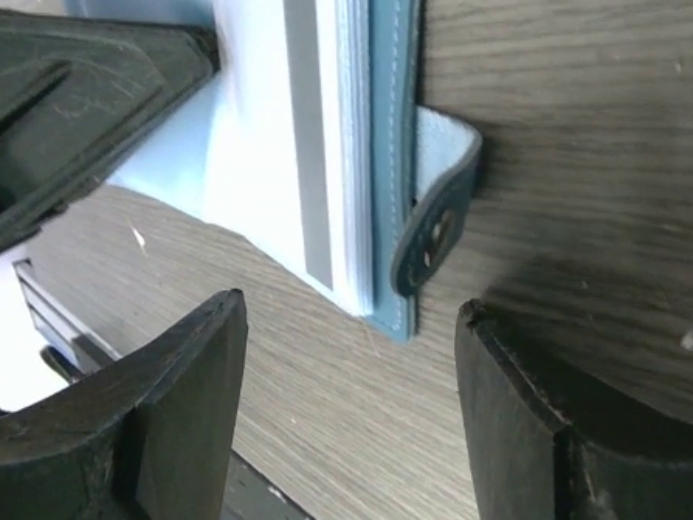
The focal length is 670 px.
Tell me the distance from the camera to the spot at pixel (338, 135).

Maybe 14.9 cm.

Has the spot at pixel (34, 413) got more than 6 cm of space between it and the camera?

yes

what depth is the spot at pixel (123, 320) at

It's roughly 40.5 cm from the lens.

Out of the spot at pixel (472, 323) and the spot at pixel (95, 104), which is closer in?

Going with the spot at pixel (472, 323).

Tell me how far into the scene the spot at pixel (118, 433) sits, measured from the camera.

That's 7.7 cm.

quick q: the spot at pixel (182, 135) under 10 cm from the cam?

no

